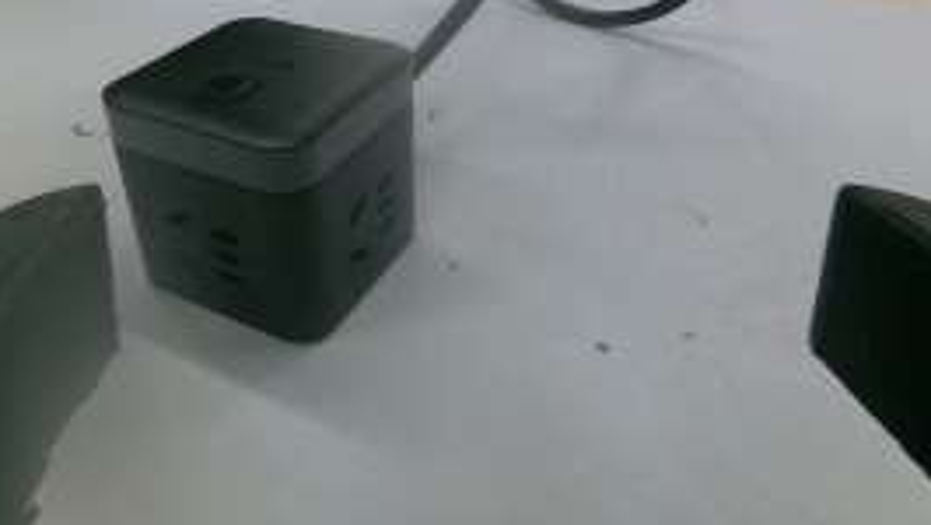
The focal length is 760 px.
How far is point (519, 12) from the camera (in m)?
0.366
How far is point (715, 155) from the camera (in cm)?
25.2
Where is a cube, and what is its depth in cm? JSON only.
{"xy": [260, 173], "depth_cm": 16.2}
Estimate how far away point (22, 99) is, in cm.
30.4
